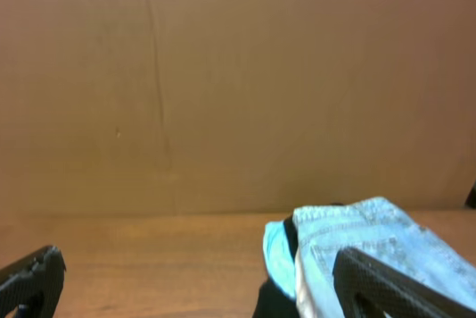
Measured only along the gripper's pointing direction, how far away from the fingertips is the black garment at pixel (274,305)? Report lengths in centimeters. Around 23.6cm.
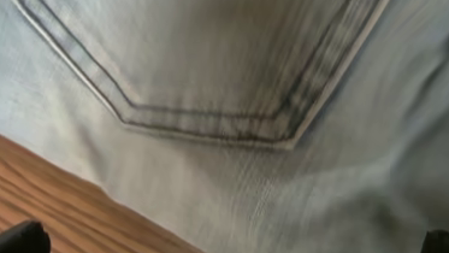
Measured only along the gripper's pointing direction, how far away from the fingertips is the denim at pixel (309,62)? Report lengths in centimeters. Around 6.6cm.
